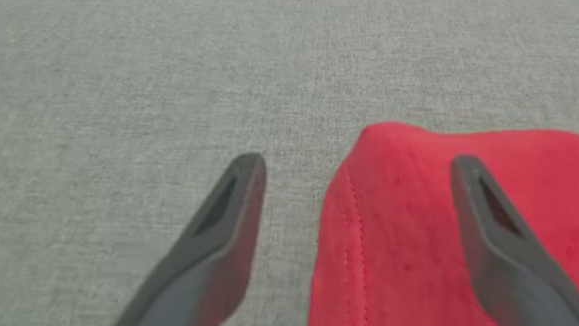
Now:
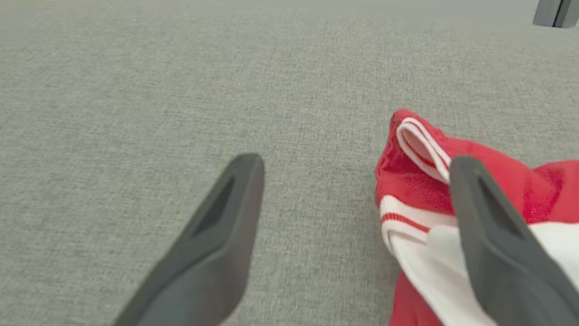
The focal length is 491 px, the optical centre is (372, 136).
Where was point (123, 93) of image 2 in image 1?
out of view
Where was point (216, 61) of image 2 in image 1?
[150, 135]
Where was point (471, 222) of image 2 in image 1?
on the gripper
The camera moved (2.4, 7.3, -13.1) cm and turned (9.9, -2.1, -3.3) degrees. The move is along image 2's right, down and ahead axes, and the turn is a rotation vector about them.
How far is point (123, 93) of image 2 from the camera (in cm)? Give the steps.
In image 1: out of view, so can't triangulate
Depth ≈ 26.9 cm
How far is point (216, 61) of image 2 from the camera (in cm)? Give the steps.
In image 1: (150, 135)
Lens distortion: small
With the camera's turn undone = (150, 135) rotated by (-9.9, 2.1, 3.3) degrees = (167, 208)
Parallax in y = 208 − 61 = 147 px
Pixels from centre = 208 − 136 = 72 px
Depth = (focal length × move down − pixels from centre × move ahead) / parallax = (491 × 7.3 − 72 × (-13.1)) / 147 = (3584.3 − (-943.2)) / 147 = 4527.5 / 147 = 30.8 cm
